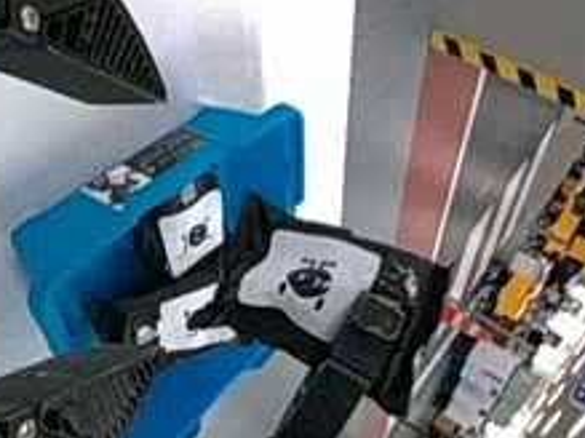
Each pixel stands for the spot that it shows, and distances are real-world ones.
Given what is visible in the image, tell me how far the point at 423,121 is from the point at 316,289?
10.276ft

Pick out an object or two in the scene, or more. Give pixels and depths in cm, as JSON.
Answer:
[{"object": "black packet", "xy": [305, 289], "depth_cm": 33.6}, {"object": "packets", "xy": [193, 228], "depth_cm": 47.4}]

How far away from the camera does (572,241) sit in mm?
9071

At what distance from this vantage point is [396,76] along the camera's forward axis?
2.577 metres

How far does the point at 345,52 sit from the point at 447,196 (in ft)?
13.195

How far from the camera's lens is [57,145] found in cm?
38.8

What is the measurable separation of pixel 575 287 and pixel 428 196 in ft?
21.276

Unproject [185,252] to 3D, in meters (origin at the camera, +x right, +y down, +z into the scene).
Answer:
(-0.085, 0.027, 0.483)

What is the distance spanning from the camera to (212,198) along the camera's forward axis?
0.472 m

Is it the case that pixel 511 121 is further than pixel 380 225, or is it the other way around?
pixel 511 121

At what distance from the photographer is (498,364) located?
779.7 centimetres

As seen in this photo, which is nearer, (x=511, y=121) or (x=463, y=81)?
(x=463, y=81)

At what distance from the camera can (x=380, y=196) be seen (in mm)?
3242

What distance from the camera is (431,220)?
172.30 inches

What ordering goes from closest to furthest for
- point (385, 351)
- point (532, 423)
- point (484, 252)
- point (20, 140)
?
point (385, 351)
point (20, 140)
point (484, 252)
point (532, 423)

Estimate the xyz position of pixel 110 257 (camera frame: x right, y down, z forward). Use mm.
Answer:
(-138, 30, 462)

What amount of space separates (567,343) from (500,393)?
157.6 centimetres

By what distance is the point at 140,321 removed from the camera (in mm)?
456
